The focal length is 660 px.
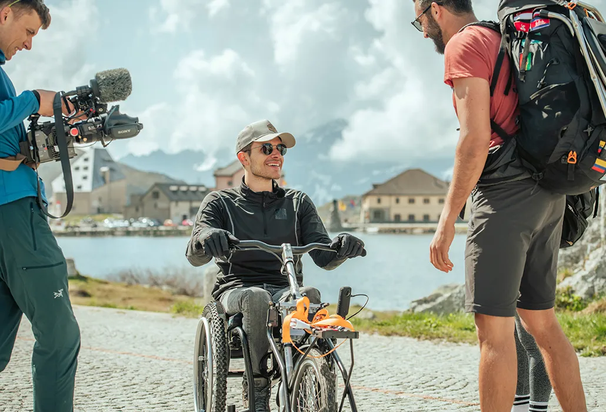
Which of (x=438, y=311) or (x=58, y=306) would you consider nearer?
(x=58, y=306)

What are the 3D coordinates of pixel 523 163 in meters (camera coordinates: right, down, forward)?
(0.94, -0.18, 2.80)

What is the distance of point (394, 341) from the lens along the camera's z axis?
7016 mm

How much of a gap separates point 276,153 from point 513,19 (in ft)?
5.45

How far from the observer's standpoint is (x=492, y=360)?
111 inches

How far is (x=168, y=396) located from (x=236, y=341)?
5.18ft

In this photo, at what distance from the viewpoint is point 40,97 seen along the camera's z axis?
3008mm

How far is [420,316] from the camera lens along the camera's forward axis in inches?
337

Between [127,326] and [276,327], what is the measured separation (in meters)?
5.84

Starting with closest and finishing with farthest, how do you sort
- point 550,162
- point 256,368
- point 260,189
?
point 550,162, point 256,368, point 260,189

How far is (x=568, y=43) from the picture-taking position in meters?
2.69

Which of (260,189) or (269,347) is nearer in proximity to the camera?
(269,347)

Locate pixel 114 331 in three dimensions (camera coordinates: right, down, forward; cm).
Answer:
(-233, 155, 810)

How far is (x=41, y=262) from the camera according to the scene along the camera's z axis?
2.92m

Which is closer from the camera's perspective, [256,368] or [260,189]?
[256,368]

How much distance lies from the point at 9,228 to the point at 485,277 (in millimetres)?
2100

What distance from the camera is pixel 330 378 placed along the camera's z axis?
8.70ft

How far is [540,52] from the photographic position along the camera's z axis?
268cm

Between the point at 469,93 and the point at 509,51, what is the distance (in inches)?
9.8

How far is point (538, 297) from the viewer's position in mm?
3047

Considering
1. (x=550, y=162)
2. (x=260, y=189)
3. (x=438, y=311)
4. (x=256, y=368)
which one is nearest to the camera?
(x=550, y=162)

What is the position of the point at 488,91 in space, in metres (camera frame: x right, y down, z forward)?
(0.79, -0.48, 2.78)

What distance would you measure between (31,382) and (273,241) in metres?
2.56
